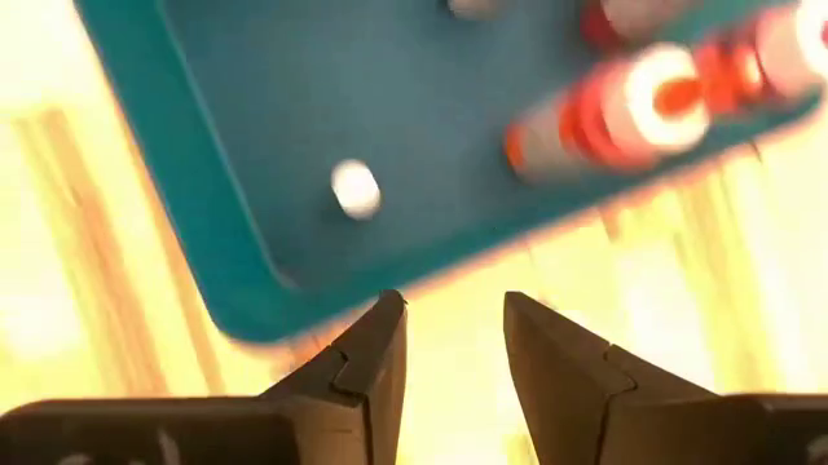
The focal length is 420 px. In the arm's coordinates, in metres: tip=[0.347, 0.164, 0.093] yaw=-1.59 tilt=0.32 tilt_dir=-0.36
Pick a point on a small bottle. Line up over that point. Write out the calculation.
Small bottle: at (628, 118)
Going straight down, the gripper lands at: (413, 261)
Gap right in the picture ≈ 0.056 m
Gap up in the picture ≈ 0.054 m
Picture right, in the arm's axes = (cos(yaw), sin(yaw)) = (cos(-1.59), sin(-1.59)) = (-0.019, -1.000)
Picture up, in the arm's axes = (-sin(yaw), cos(yaw)) = (1.000, -0.019)
Move = gap right · picture right + gap up · picture up = 0.056 · (-0.019, -1.000) + 0.054 · (1.000, -0.019) = (0.053, -0.057) m
New position = tip + move = (0.347, 0.164) + (0.053, -0.057) = (0.400, 0.107) m
Length of the move = √(0.053² + (-0.057)²) = 0.078 m
Lined up to begin with (within 0.02 m)? 0.078 ≥ 0.02, so no
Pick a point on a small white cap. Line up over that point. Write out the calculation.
Small white cap: at (355, 186)
Going straight down, the gripper lands at: (413, 261)
Gap right in the picture ≈ -0.028 m
Gap up in the picture ≈ 0.035 m
Picture right, in the arm's axes = (cos(yaw), sin(yaw)) = (cos(-1.59), sin(-1.59)) = (-0.019, -1.000)
Picture up, in the arm's axes = (-sin(yaw), cos(yaw)) = (1.000, -0.019)
Move = gap right · picture right + gap up · picture up = -0.028 · (-0.019, -1.000) + 0.035 · (1.000, -0.019) = (0.036, 0.027) m
New position = tip + move = (0.347, 0.164) + (0.036, 0.027) = (0.383, 0.191) m
Length of the move = √(0.036² + 0.027²) = 0.045 m
Lined up to begin with (within 0.02 m)? 0.045 ≥ 0.02, so no
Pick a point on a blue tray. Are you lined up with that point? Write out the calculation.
Blue tray: at (272, 88)
Going straight down, the gripper lands at: (413, 261)
Gap right in the picture ≈ -0.068 m
Gap up in the picture ≈ 0.085 m
Picture right, in the arm's axes = (cos(yaw), sin(yaw)) = (cos(-1.59), sin(-1.59)) = (-0.019, -1.000)
Picture up, in the arm's axes = (-sin(yaw), cos(yaw)) = (1.000, -0.019)
Move = gap right · picture right + gap up · picture up = -0.068 · (-0.019, -1.000) + 0.085 · (1.000, -0.019) = (0.086, 0.066) m
New position = tip + move = (0.347, 0.164) + (0.086, 0.066) = (0.433, 0.230) m
Length of the move = √(0.086² + 0.066²) = 0.108 m
Lined up (within 0.02 m)? 0.108 ≥ 0.02, so no
